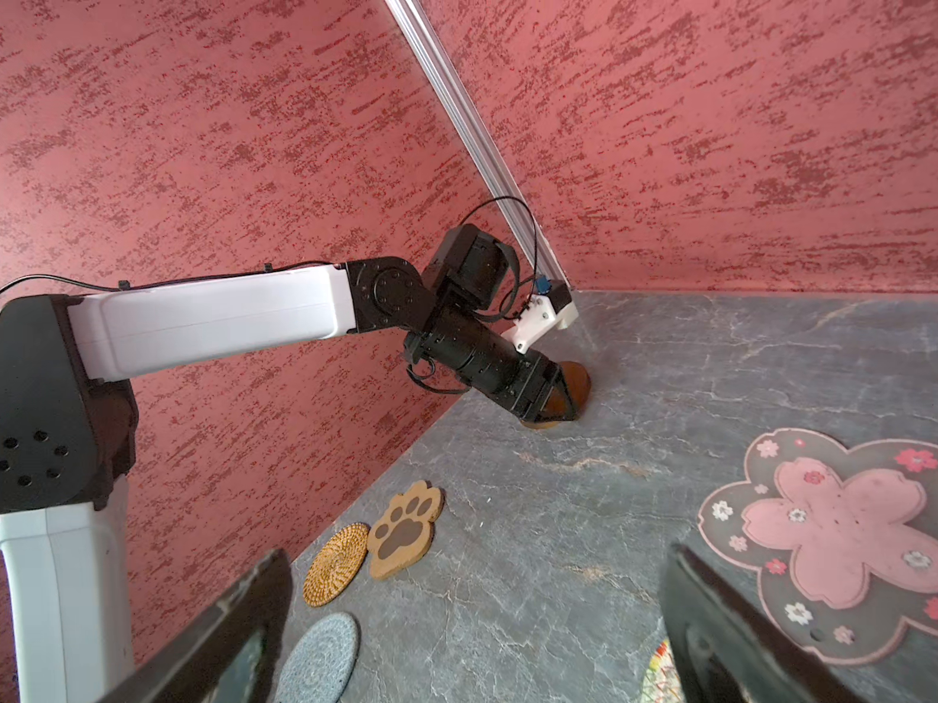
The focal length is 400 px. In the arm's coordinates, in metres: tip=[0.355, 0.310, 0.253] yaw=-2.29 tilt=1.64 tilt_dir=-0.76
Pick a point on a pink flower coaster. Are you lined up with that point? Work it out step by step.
Pink flower coaster: pixel (856, 540)
Where the gripper would land if it went straight down: below the picture
Gap right in the picture ≈ 0.142 m
Gap up in the picture ≈ 0.116 m
Picture right, in the arm's axes = (cos(yaw), sin(yaw)) = (cos(-2.29), sin(-2.29)) = (-0.659, -0.752)
Picture up, in the arm's axes = (-sin(yaw), cos(yaw)) = (0.752, -0.659)
Move = gap right × picture right + gap up × picture up = 0.142 × (-0.659, -0.752) + 0.116 × (0.752, -0.659) = (-0.006, -0.183) m
Goal = tip + move = (0.355, 0.310) + (-0.006, -0.183) = (0.349, 0.127) m
Length of the move = √((-0.006)² + (-0.183)²) = 0.183 m
Lined up (within 0.02 m)? 0.183 ≥ 0.02, so no
